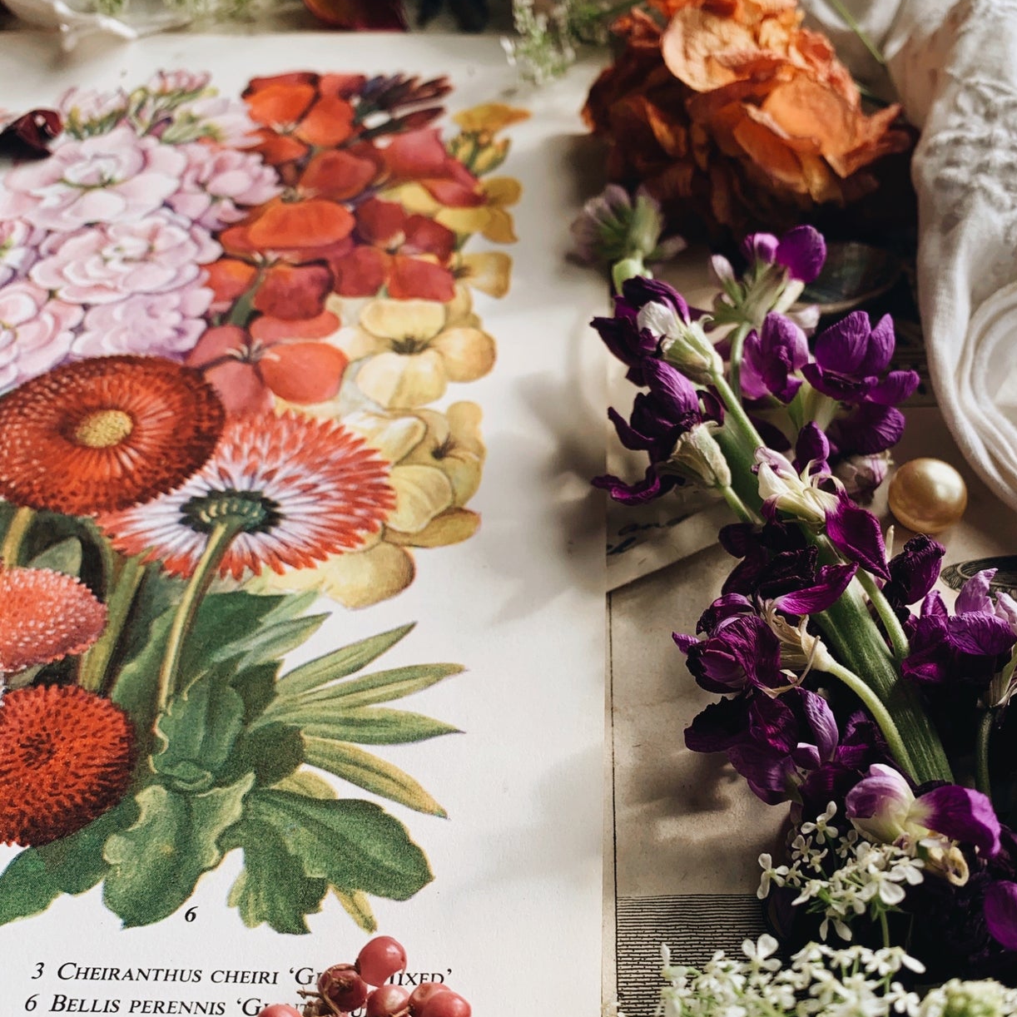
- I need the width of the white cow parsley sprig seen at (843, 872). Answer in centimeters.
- Somewhere near 2.2 cm.
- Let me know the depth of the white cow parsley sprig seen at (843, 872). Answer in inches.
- It's 9.2 in away.
